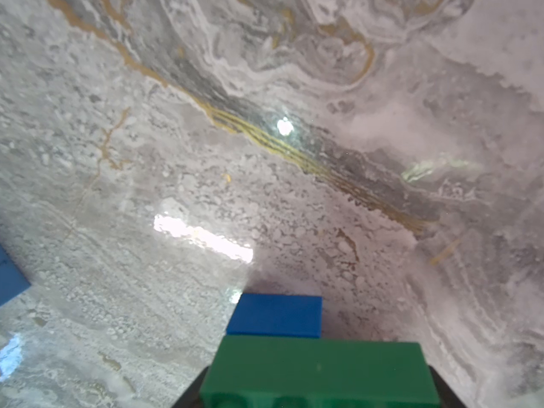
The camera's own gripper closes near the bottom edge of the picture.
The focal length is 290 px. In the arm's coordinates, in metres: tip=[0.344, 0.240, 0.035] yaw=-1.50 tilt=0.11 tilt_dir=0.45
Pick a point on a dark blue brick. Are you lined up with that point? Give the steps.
Dark blue brick: pixel (275, 320)
Going straight down, the gripper lands at: (316, 382)
Error right in the picture ~ -0.015 m
Error up in the picture ~ 0.015 m
Picture right, in the arm's axes = (cos(yaw), sin(yaw)) = (cos(-1.50), sin(-1.50)) = (0.071, -0.997)
Picture up, in the arm's axes = (-sin(yaw), cos(yaw)) = (0.997, 0.071)
Move = error right * picture right + error up * picture up = -0.015 * (0.071, -0.997) + 0.015 * (0.997, 0.071) = (0.014, 0.016) m
New position = tip + move = (0.344, 0.240) + (0.014, 0.016) = (0.358, 0.256) m
Length of the move = sqrt(0.014**2 + 0.016**2) = 0.021 m
Lined up (within 0.02 m)? 0.021 >= 0.02, so no
